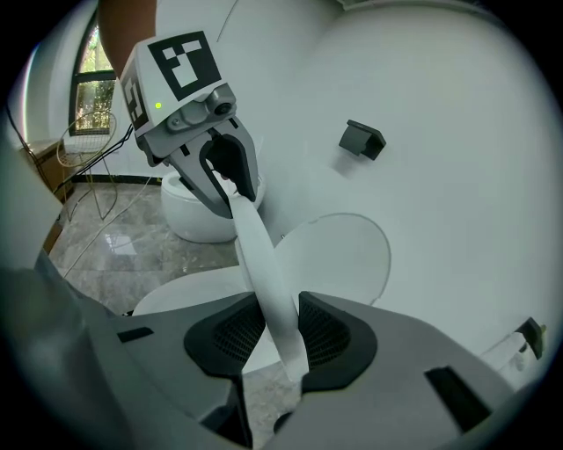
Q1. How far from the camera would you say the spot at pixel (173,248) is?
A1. 78.6 centimeters

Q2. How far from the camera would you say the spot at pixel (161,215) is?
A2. 89.9 centimeters

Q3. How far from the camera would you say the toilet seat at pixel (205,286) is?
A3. 40.4 centimeters

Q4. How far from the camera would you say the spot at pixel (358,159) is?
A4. 54.7 centimeters

